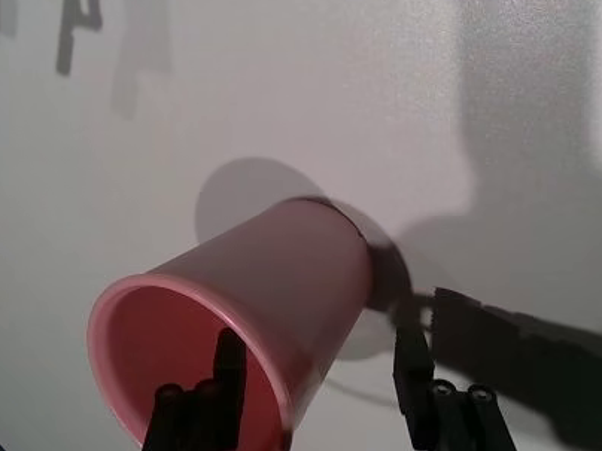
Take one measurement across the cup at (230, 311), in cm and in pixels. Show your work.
Real size ≈ 5.8 cm
Opposite edges: (198, 245), (290, 435)
Size in pixels = sqrt((290 - 198)^2 + (435 - 245)^2) = 211 px
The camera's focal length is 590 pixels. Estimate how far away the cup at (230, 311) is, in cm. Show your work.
Depth = focal length * real size / size in pixels = 590 * 5.8 / 211 = 16.2 cm
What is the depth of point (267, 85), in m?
0.210
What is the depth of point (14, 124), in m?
0.284
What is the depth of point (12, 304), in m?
0.336
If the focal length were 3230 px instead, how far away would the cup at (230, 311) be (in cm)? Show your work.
Depth = focal length * real size / size in pixels = 3230 * 5.8 / 211 = 88.8 cm
